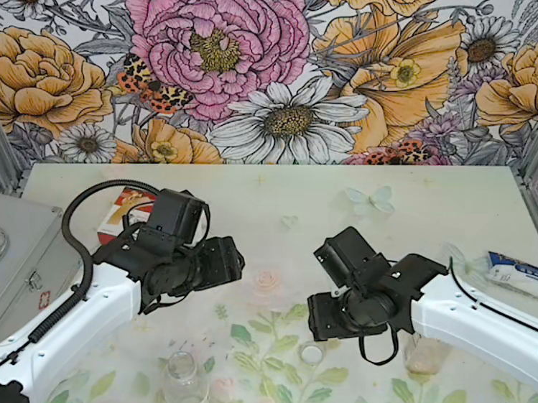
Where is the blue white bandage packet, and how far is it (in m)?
(500, 267), 1.041 m
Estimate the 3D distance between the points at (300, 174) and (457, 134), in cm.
35.7
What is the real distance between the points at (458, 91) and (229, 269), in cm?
65.7
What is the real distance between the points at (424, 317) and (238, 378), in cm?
43.6
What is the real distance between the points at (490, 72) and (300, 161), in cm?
43.7
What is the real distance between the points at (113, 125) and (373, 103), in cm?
55.6
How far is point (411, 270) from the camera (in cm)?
62.2
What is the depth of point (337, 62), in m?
1.06
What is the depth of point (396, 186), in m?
1.23
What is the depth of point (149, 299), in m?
0.63
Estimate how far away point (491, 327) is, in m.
0.53
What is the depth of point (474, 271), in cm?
107.3
